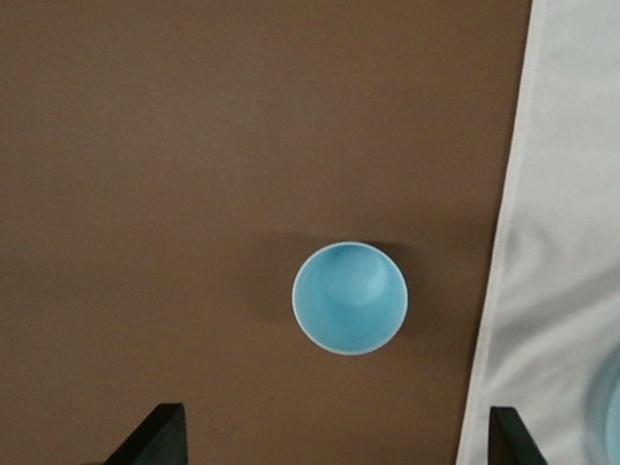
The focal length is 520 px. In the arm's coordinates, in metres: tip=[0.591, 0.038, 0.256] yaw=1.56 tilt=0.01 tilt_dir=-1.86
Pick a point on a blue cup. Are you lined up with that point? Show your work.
Blue cup: pixel (348, 294)
Spot straight below the gripper: (360, 290)
Error right in the picture ~ -0.010 m
Error up in the picture ~ -0.004 m
Picture right, in the arm's axes = (cos(yaw), sin(yaw)) = (cos(1.56), sin(1.56)) = (0.011, 1.000)
Picture up, in the arm's axes = (-sin(yaw), cos(yaw)) = (-1.000, 0.011)
Move = error right * picture right + error up * picture up = -0.010 * (0.011, 1.000) + (-0.004) * (-1.000, 0.011) = (0.004, -0.010) m
Target = tip + move = (0.591, 0.038) + (0.004, -0.010) = (0.595, 0.028) m
Distance to move = sqrt(0.004**2 + (-0.010)**2) = 0.011 m
Lined up (within 0.02 m)? 0.011 < 0.02, so yes
